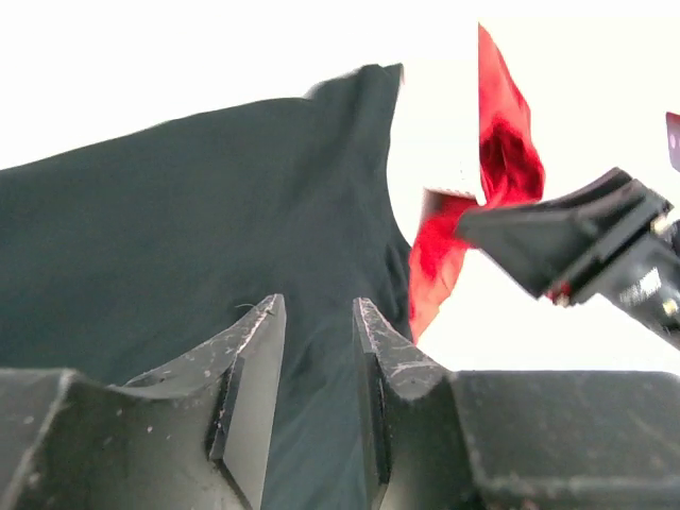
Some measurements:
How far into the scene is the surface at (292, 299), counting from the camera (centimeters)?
~33.8 centimeters

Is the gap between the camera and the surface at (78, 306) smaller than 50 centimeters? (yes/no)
yes

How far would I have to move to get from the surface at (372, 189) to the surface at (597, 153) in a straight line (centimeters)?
~40.3 centimeters

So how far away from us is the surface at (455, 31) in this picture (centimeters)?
~42.8 centimeters

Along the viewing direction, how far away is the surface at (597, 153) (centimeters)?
~60.7 centimeters

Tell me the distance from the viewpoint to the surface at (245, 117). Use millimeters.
~275 millimeters

